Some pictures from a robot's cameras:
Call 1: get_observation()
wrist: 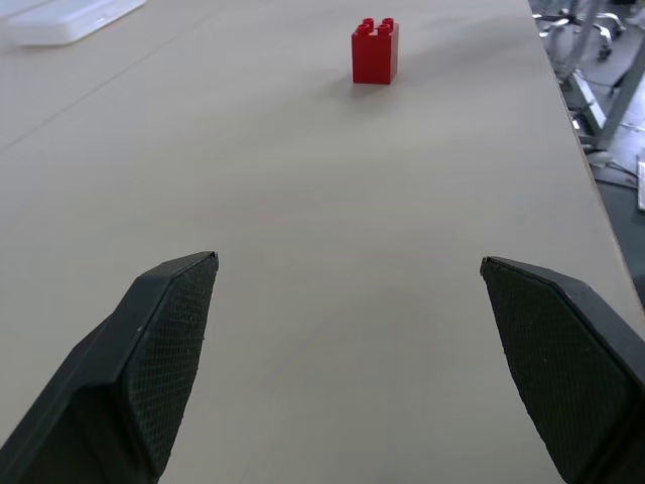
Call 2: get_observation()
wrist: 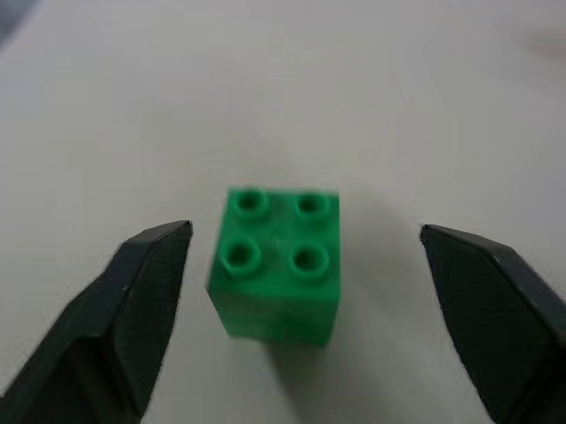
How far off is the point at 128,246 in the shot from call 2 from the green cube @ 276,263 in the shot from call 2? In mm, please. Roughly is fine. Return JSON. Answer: {"value_mm": 36}
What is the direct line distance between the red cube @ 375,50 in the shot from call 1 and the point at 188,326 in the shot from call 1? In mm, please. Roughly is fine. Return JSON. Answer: {"value_mm": 292}
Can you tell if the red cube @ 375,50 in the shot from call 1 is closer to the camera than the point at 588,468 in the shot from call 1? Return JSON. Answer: {"value": false}
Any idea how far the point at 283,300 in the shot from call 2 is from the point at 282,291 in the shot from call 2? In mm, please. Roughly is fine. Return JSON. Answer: {"value_mm": 3}
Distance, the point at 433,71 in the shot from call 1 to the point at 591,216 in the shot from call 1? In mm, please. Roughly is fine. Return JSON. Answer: {"value_mm": 197}
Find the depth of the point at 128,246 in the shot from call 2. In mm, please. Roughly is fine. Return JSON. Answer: {"value_mm": 73}
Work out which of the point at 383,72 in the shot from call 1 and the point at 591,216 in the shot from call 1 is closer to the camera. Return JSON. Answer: {"value": "point at 591,216 in the shot from call 1"}
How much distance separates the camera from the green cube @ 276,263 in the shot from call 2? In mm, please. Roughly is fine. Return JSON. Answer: {"value_mm": 92}
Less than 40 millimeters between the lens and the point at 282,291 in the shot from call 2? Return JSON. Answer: {"value": false}
